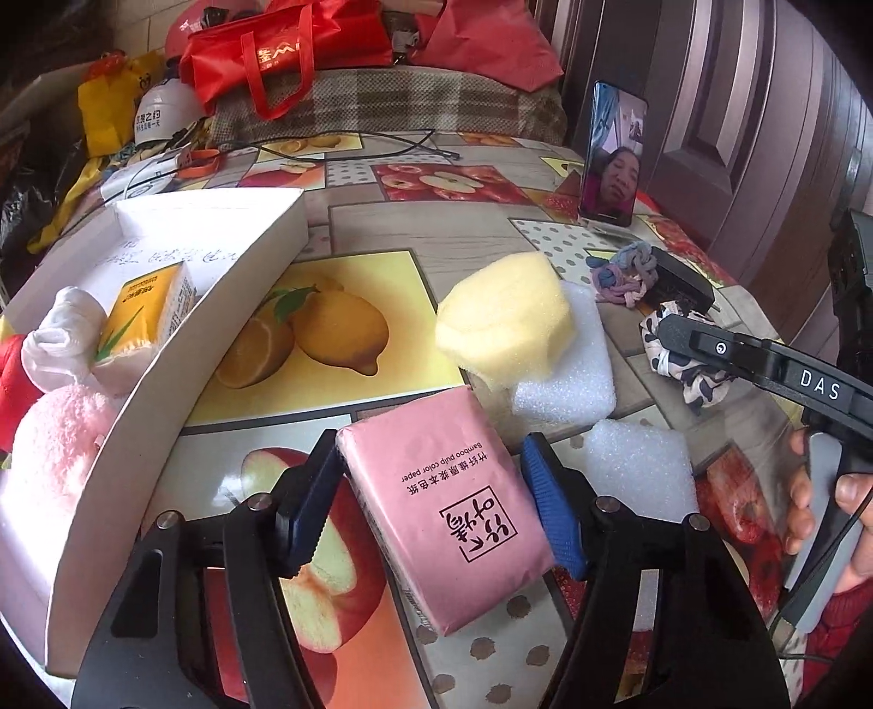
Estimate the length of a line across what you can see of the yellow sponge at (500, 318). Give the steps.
Physical size ≈ 5.3 cm
Edge pixels: (476, 273), (533, 378)
Apparent size = sqrt((533 - 476)^2 + (378 - 273)^2) = 119 px
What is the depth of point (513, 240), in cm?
25.8
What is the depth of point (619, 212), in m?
0.303
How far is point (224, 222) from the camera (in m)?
0.210
